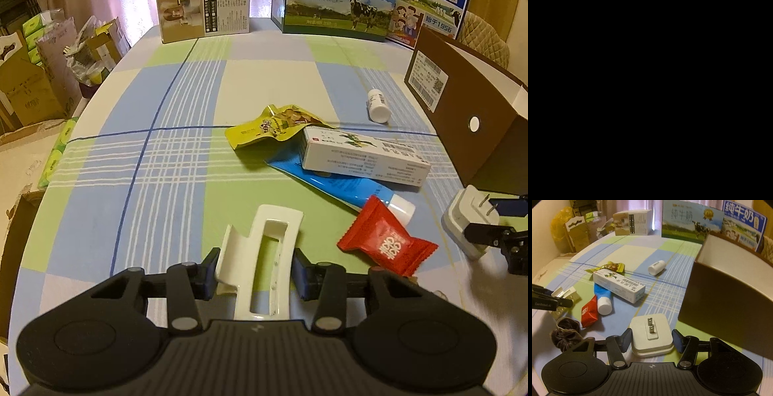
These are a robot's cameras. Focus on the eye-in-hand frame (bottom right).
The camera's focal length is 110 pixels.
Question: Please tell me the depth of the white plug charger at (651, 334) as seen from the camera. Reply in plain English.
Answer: Roughly 13 centimetres.

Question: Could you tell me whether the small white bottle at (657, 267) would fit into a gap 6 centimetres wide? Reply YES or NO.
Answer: YES

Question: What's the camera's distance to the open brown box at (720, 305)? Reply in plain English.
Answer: About 13 centimetres from the camera.

